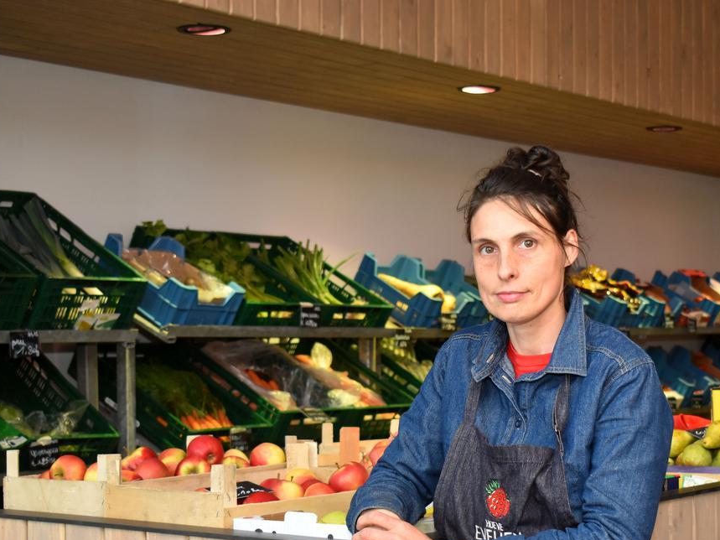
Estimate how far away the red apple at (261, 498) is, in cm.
284.0
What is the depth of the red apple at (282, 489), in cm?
295.7
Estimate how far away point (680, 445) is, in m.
3.773
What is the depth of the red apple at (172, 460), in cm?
347.7
